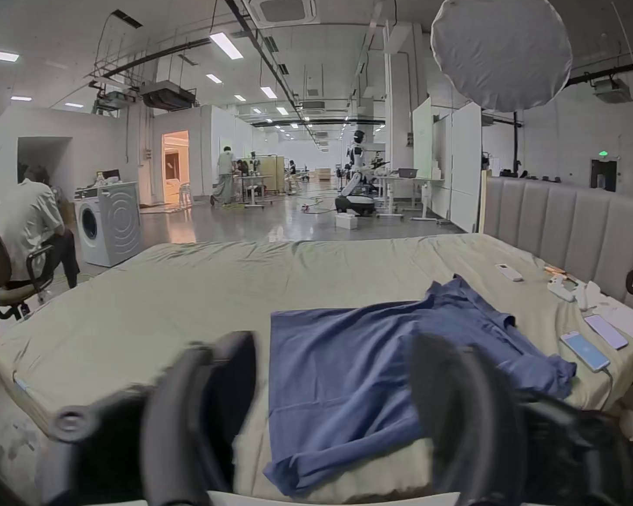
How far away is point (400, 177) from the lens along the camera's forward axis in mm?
3861

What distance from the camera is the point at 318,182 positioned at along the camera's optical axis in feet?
24.769

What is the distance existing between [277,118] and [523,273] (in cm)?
850.5

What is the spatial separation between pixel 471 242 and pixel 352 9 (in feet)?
22.061

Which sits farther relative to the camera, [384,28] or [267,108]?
[267,108]

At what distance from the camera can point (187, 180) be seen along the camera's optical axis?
22.429 feet

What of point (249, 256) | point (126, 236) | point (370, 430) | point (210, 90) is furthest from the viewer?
point (210, 90)

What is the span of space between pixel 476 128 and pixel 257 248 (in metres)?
2.897

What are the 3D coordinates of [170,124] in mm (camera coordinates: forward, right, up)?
(6257, -4701, 3879)

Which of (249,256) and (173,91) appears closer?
(249,256)

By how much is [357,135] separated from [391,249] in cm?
359.4

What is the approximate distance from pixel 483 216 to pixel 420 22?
698.0cm

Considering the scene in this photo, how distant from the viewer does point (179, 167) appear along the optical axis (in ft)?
22.042

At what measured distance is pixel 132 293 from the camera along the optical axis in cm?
72.5

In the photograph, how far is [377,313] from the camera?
0.608 metres

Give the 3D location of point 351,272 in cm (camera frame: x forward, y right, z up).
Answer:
(89.5, 12.5, -7.2)

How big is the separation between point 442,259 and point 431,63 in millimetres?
7872

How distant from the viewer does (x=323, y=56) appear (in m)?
6.463

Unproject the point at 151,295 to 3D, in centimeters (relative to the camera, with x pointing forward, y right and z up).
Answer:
(71.9, -55.6, -15.7)

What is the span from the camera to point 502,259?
875 mm

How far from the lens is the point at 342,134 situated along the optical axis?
295.70 inches

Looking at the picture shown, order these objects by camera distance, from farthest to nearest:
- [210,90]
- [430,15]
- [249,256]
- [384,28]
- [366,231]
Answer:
[210,90]
[384,28]
[430,15]
[366,231]
[249,256]

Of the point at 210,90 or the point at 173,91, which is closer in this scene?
the point at 173,91
